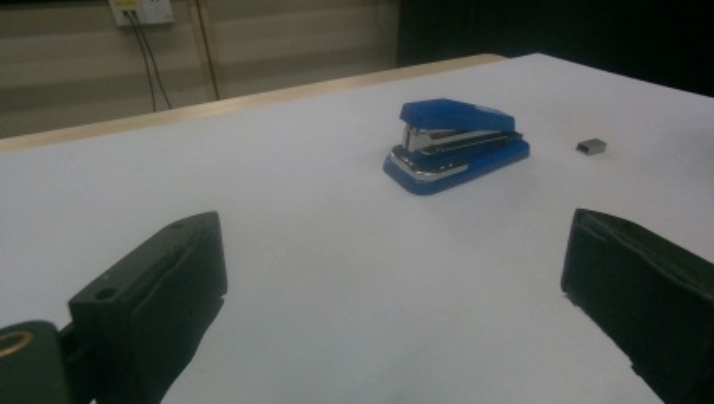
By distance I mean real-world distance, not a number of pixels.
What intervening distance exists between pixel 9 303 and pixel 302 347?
163 millimetres

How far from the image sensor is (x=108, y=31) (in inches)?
44.92

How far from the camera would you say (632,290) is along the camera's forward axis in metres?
0.07

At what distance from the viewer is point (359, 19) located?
1.63 meters

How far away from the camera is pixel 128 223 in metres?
0.25

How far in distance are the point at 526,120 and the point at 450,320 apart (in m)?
0.29

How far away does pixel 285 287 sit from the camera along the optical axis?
0.21 meters

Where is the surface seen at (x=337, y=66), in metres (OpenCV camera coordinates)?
(-0.091, -0.624, 1.676)

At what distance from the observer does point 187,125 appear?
0.38 metres

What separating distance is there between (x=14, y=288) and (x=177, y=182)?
0.391ft

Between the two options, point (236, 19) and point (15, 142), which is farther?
point (236, 19)

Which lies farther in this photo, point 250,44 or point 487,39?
point 250,44

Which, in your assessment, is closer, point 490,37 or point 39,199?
point 39,199

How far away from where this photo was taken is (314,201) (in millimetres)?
274

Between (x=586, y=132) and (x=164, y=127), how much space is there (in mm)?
436

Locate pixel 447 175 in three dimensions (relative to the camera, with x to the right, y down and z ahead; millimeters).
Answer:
(70, -21, 285)

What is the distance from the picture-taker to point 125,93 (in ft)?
4.06

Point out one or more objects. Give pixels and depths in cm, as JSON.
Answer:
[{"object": "staples", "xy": [591, 147], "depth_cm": 33.6}, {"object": "stapler", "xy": [455, 147], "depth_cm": 29.5}]
